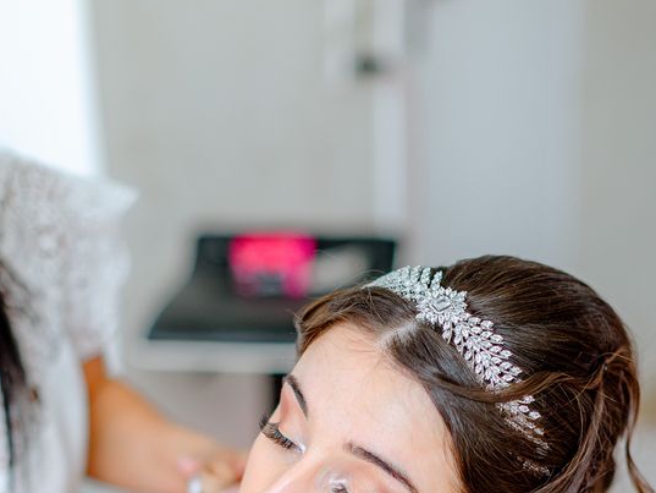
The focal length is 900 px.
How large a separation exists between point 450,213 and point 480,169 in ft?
0.52

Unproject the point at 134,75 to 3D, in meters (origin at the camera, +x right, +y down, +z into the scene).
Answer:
(-0.41, -0.36, 1.94)

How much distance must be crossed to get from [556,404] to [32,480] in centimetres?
57

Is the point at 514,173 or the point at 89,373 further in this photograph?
the point at 514,173

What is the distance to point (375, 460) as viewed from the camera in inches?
28.1

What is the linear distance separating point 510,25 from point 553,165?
1.38ft

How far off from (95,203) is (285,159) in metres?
1.10

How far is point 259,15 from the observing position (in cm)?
212

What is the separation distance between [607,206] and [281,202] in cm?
102

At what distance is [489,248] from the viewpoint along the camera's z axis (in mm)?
2722

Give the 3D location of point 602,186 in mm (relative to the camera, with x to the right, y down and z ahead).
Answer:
(799, -174, 2608)

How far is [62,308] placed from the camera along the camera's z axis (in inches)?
44.4

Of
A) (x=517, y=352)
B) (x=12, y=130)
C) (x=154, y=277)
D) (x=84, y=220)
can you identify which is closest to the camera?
(x=517, y=352)

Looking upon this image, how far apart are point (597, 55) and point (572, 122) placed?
198 millimetres

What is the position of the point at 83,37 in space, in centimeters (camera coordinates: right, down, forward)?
(-47, -41, 177)

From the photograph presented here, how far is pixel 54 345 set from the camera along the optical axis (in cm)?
108

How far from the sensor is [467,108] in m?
2.65

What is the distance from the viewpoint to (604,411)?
2.59ft

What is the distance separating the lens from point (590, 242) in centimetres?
263

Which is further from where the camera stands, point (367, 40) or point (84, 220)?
point (367, 40)

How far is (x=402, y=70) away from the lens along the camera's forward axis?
88.1 inches

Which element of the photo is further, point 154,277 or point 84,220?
point 154,277

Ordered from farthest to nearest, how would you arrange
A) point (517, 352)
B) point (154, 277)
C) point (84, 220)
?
point (154, 277) → point (84, 220) → point (517, 352)
